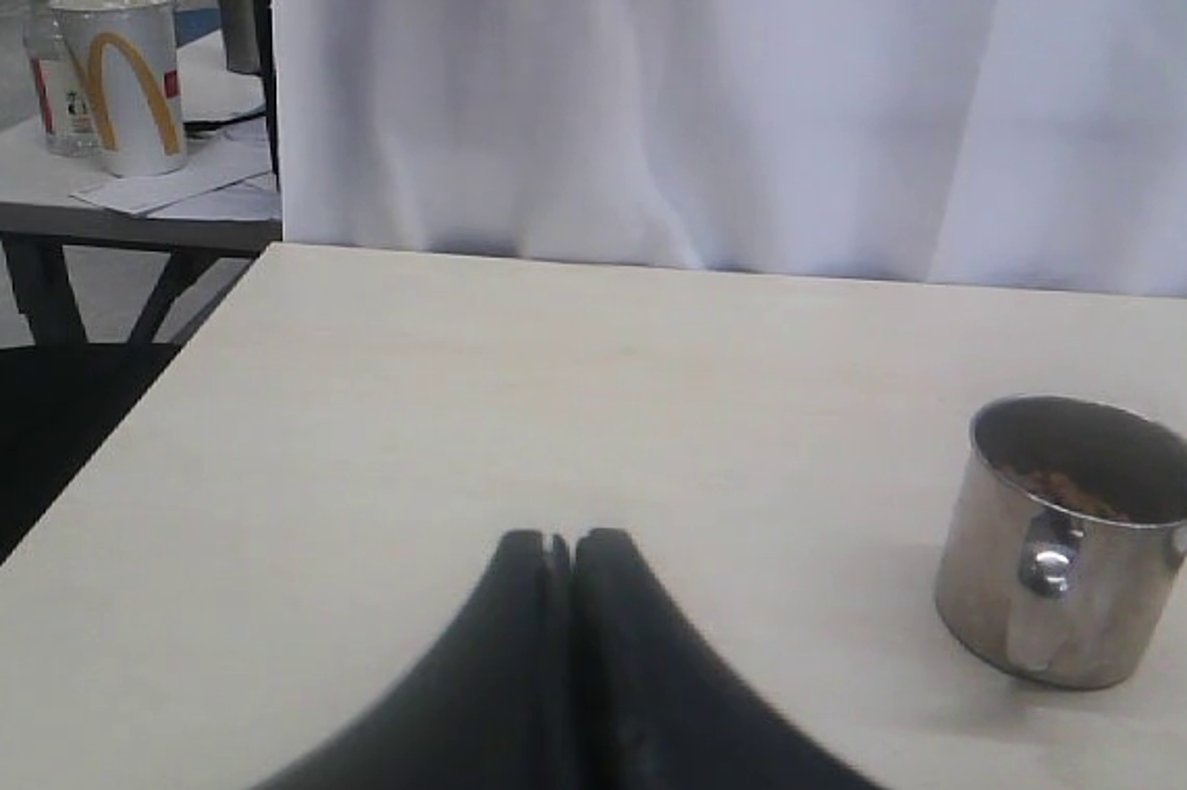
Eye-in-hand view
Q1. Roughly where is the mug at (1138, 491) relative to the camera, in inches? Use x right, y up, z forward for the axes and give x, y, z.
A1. (8.1, -1.6, 14.9)

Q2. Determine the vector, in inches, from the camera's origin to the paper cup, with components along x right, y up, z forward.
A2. (-13.9, 10.5, 31.2)

